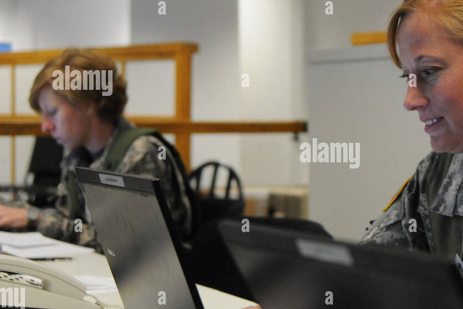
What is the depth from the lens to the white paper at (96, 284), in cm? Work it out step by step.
Edges: (75, 277), (113, 279)
Physical size across the view ≈ 8.8 cm
Apparent size = √((113 - 75)² + (279 - 277)²) = 38 px
Focal length ≈ 800 px
Depth = focal length · physical size / apparent size = 800 · 8.8 / 38 = 185.3 cm
